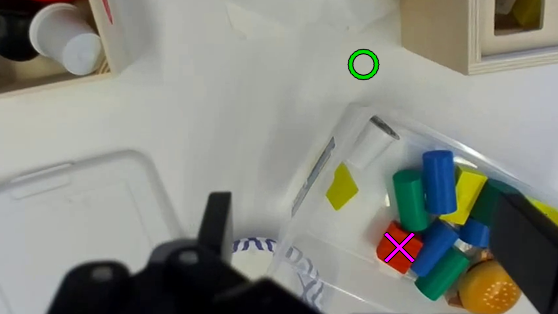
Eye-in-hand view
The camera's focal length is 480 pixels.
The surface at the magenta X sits 51 centimetres from the camera.
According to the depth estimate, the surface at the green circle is 47 centimetres from the camera.
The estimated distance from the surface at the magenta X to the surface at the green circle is 20 centimetres.
